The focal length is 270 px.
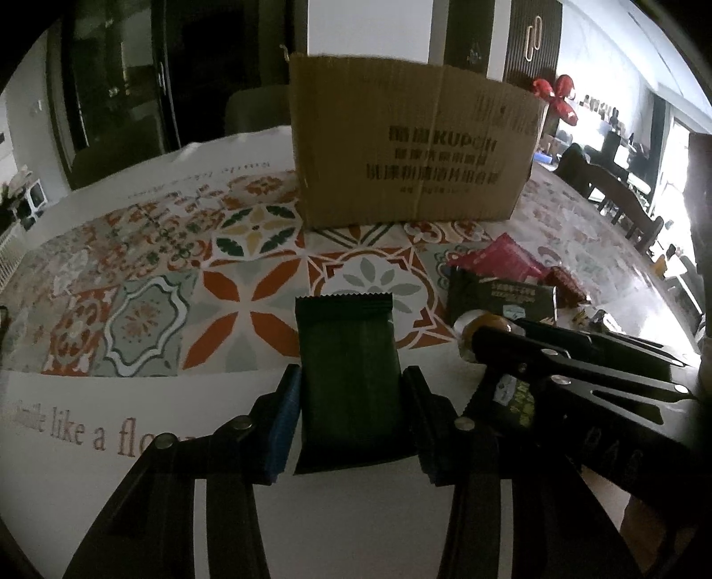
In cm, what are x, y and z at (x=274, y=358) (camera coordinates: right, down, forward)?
(-4.6, 3.3, 15.4)

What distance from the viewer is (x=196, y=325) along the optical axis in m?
0.166

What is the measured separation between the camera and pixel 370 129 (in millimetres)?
170

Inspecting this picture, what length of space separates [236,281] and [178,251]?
88mm

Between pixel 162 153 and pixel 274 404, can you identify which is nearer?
pixel 274 404

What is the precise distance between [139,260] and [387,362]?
0.256m

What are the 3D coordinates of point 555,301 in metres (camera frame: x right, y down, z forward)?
(0.153, -0.001, 0.166)

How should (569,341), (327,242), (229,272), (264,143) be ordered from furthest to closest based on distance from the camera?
(264,143), (327,242), (229,272), (569,341)

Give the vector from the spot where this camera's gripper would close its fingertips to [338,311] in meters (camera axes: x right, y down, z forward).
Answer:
(-0.007, -0.030, 0.006)

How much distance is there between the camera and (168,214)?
27.0 cm

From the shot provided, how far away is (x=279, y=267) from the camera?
8.10 inches

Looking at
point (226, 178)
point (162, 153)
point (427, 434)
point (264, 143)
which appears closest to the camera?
point (427, 434)

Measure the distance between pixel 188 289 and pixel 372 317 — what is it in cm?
15.0

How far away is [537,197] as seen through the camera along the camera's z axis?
0.341 m

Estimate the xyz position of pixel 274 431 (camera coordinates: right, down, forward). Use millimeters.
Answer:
(-23, 38, 72)

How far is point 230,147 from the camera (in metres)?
0.437

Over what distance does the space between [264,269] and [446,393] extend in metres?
0.156

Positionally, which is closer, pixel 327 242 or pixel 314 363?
pixel 314 363

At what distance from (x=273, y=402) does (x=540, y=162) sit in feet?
8.988

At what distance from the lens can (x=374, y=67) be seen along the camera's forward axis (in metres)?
0.132

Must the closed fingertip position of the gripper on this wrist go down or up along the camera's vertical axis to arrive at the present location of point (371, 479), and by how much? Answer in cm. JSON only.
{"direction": "down", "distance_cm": 5.0}

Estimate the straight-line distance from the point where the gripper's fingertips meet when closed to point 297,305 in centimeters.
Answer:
4.5

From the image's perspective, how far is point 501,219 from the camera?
0.875 ft

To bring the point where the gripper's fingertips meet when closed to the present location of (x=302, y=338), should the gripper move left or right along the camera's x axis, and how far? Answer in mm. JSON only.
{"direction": "left", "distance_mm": 23}

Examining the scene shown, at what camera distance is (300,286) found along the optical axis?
0.192 metres

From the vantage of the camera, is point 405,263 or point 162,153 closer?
point 405,263

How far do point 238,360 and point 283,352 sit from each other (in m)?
0.028
